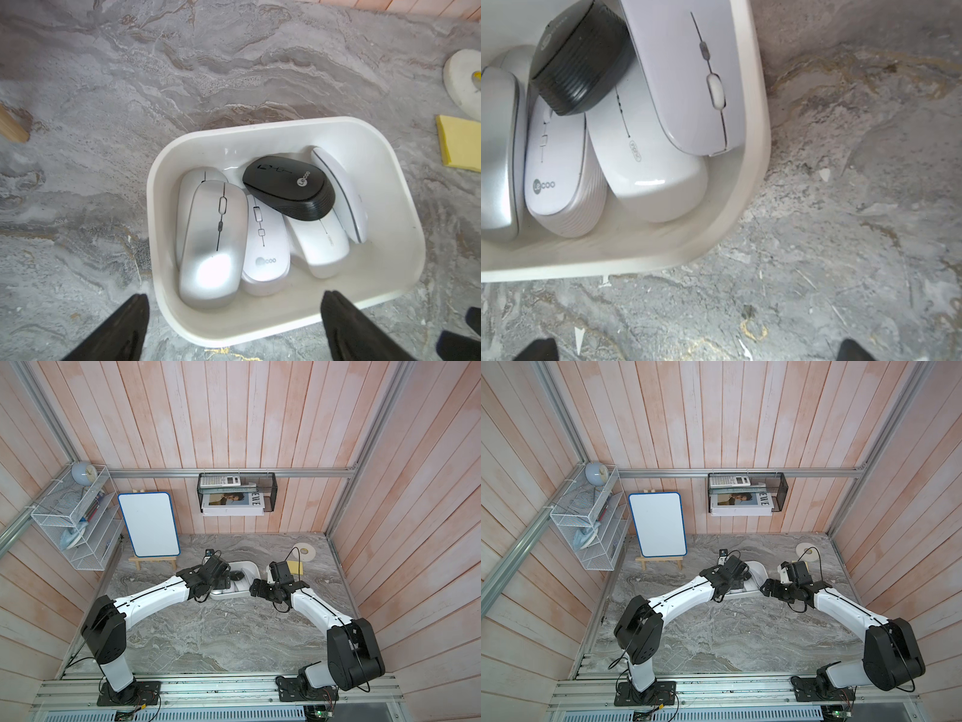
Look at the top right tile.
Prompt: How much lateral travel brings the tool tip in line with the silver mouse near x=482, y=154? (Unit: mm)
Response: left 148mm

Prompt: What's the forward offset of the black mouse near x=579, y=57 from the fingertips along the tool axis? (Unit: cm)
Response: roughly 10.3cm

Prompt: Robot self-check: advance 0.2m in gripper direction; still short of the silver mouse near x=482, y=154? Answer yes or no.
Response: no

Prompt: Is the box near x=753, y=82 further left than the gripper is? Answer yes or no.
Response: no

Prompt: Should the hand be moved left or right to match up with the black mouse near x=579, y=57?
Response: left

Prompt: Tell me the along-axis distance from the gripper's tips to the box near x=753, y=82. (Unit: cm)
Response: roughly 4.8cm

